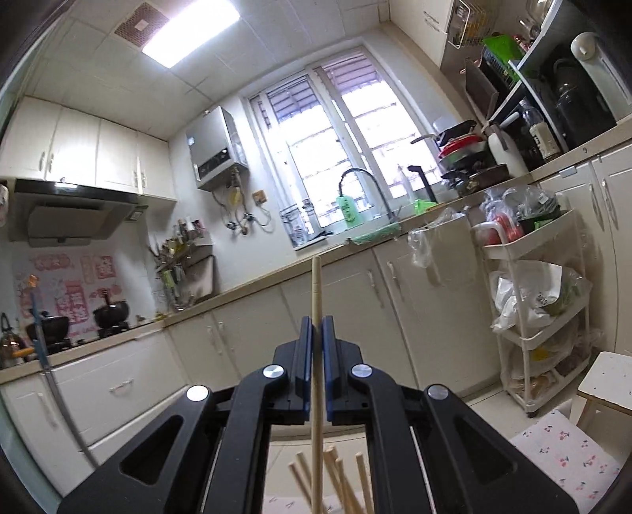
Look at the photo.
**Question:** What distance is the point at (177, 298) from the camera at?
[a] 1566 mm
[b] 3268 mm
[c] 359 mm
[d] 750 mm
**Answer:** a

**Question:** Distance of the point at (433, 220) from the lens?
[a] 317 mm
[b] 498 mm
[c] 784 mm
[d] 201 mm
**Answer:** c

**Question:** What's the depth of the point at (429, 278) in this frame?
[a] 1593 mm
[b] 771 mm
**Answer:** b

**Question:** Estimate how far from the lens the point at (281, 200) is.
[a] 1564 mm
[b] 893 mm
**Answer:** a

